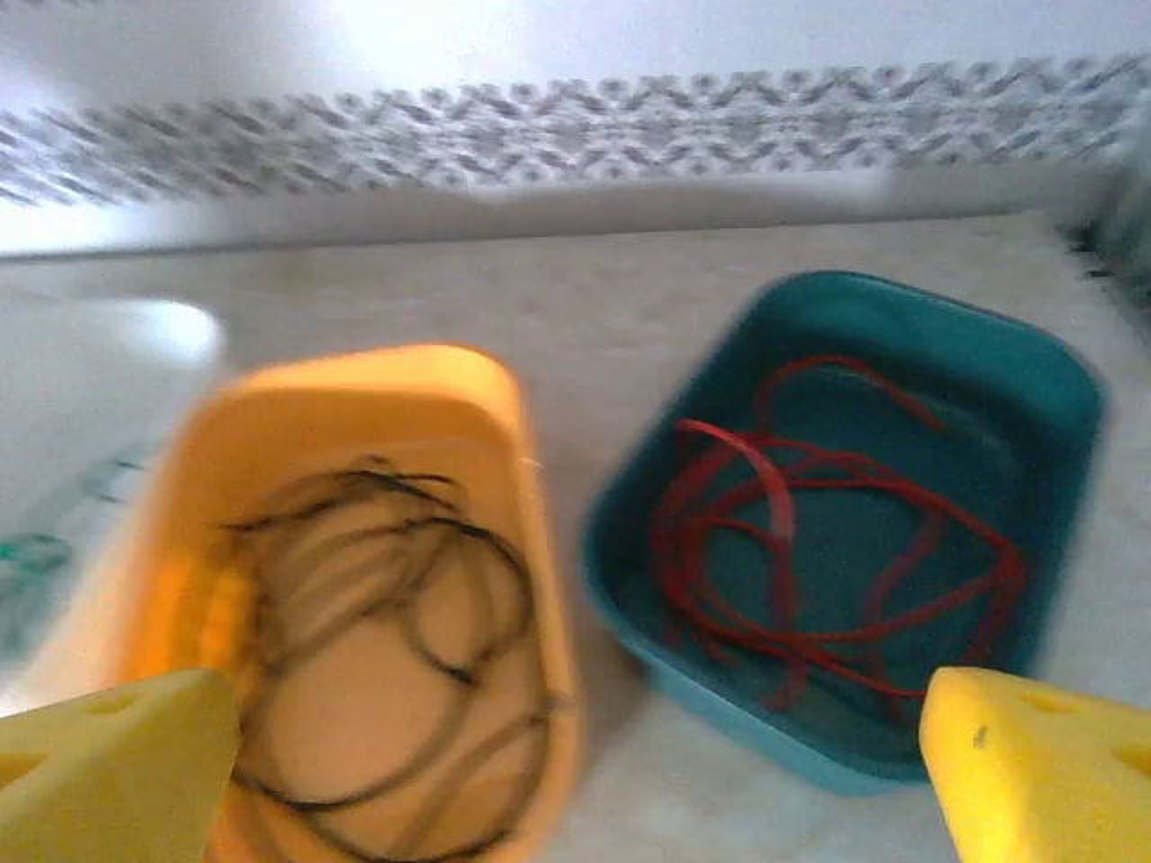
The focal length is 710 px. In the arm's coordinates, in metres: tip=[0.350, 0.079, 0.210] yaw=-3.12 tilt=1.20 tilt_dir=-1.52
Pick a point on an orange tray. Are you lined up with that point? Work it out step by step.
Orange tray: at (437, 409)
Going straight down, the gripper lands: below the image
Offset right in the image ≈ -0.084 m
Offset up in the image ≈ 0.230 m
Image right, in the arm's axes = (cos(yaw), sin(yaw)) = (cos(-3.12), sin(-3.12)) = (-1.000, -0.022)
Image up, in the arm's axes = (-sin(yaw), cos(yaw)) = (0.022, -1.000)
Move = offset right · image right + offset up · image up = -0.084 · (-1.000, -0.022) + 0.230 · (0.022, -1.000) = (0.089, -0.228) m
Target = tip + move = (0.350, 0.079) + (0.089, -0.228) = (0.439, -0.149) m
Length of the move = √(0.089² + (-0.228)²) = 0.245 m
Lined up (within 0.02 m)? 0.245 ≥ 0.02, so no
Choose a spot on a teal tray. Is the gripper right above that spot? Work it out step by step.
Teal tray: at (1017, 400)
Going straight down, the gripper lands: below the image
Offset right in the image ≈ 0.204 m
Offset up in the image ≈ 0.207 m
Image right, in the arm's axes = (cos(yaw), sin(yaw)) = (cos(-3.12), sin(-3.12)) = (-1.000, -0.022)
Image up, in the arm's axes = (-sin(yaw), cos(yaw)) = (0.022, -1.000)
Move = offset right · image right + offset up · image up = 0.204 · (-1.000, -0.022) + 0.207 · (0.022, -1.000) = (-0.199, -0.211) m
Target = tip + move = (0.350, 0.079) + (-0.199, -0.211) = (0.151, -0.132) m
Length of the move = √((-0.199)² + (-0.211)²) = 0.290 m
Lined up (within 0.02 m)? 0.290 ≥ 0.02, so no
